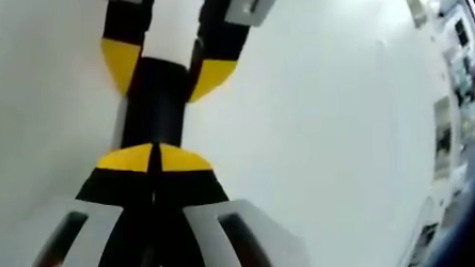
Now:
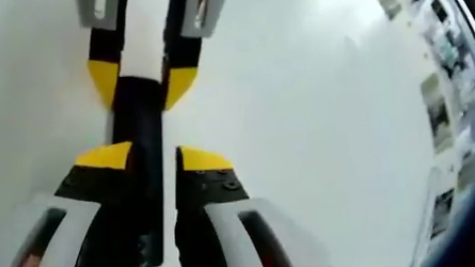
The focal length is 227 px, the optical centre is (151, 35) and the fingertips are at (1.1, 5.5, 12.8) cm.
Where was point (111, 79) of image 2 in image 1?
[129, 63]
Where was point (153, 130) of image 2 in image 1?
[172, 122]
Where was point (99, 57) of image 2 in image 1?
[117, 36]
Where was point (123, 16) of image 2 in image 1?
out of view
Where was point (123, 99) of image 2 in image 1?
[141, 84]
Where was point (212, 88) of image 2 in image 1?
[243, 87]
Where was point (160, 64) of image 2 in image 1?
[191, 48]
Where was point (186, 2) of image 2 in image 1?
out of view
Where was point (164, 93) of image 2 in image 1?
[192, 84]
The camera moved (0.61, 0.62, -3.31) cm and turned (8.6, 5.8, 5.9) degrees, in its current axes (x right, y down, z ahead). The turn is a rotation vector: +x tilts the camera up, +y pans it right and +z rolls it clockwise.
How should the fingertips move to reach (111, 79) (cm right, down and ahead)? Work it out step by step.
Same point in image 1: (129, 63)
Lens distortion: small
Without the rotation = (129, 63) rotated by (-8.6, -5.8, -5.9) degrees = (109, 103)
Disparity in y = 103 - 79 = 24 px
Pixels from centre = 103 - 35 = 68 px
Depth = (focal length · move down - pixels from centre · move ahead) / disparity = (227 · 0.62 - 68 · (-3.31)) / 24 = (140.74 - (-225.08)) / 24 = 365.82 / 24 = 15.2 cm
Right of the camera = (x - centre x) · depth / focal length = (111 - 151) · 15.2 / 227 = -2.7 cm
Down from the camera = (y - centre y) · depth / focal length = (79 - 35) · 15.2 / 227 = 2.9 cm
Offset = (right, down, depth) - fingertips = (-2.7, 2.9, 15.2) - (1.1, 5.5, 12.8) = (-3.8, -2.6, 2.4) cm
Is that point where the fingertips would close? no
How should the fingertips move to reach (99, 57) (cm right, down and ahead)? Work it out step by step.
Same point in image 1: (117, 36)
Lens distortion: small
Without the rotation = (117, 36) rotated by (-8.6, -5.8, -5.9) degrees = (95, 76)
Disparity in y = 76 - 57 = 19 px
Pixels from centre = 76 - 35 = 41 px
Depth = (focal length · move down - pixels from centre · move ahead) / disparity = (227 · 0.62 - 41 · (-3.31)) / 19 = (140.74 - (-135.71)) / 19 = 276.45 / 19 = 14.5 cm
Right of the camera = (x - centre x) · depth / focal length = (99 - 151) · 14.5 / 227 = -3.3 cm
Down from the camera = (y - centre y) · depth / focal length = (57 - 35) · 14.5 / 227 = 1.4 cm
Offset = (right, down, depth) - fingertips = (-3.3, 1.4, 14.5) - (1.1, 5.5, 12.8) = (-4.4, -4.1, 1.7) cm
Is that point where the fingertips would close? no
